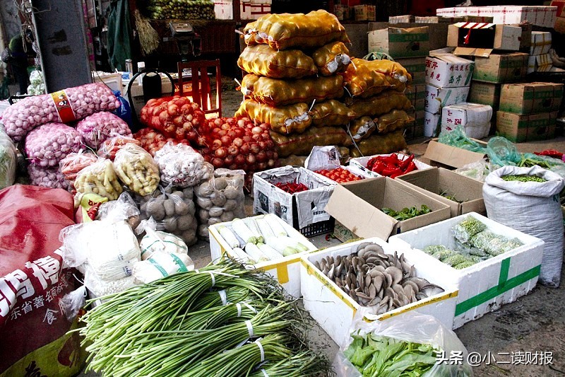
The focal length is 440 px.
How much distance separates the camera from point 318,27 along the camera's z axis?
5000 mm

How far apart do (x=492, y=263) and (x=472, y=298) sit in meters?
0.26

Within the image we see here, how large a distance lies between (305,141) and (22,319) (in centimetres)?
352

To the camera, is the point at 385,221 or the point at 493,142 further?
the point at 493,142

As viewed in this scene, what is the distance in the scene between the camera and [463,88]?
7250 millimetres

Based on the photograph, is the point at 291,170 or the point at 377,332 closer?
the point at 377,332

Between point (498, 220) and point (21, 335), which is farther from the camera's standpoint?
point (498, 220)

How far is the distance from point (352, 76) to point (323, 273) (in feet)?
11.0

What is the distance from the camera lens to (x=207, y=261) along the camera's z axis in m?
3.81

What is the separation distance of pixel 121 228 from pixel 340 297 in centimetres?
140

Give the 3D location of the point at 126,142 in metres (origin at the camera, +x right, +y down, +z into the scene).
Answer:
(-1.43, -0.42, 4.08)

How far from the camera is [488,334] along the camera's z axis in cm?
286

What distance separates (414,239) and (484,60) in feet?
16.8

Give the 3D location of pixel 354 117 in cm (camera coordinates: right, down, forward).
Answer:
(89, -88, 549)

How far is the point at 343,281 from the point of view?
2.72 meters

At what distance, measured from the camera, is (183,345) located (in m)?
1.68

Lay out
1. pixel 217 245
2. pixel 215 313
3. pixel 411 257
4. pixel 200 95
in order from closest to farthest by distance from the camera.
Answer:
1. pixel 215 313
2. pixel 411 257
3. pixel 217 245
4. pixel 200 95

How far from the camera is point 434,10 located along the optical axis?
13539 millimetres

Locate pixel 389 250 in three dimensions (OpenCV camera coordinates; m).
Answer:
(0.74, 0.43, 3.08)

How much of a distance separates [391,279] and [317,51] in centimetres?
327

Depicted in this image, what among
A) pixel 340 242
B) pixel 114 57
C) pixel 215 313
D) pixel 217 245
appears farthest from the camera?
pixel 114 57

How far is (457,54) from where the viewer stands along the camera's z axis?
7434 millimetres

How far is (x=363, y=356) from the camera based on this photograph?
2.04m
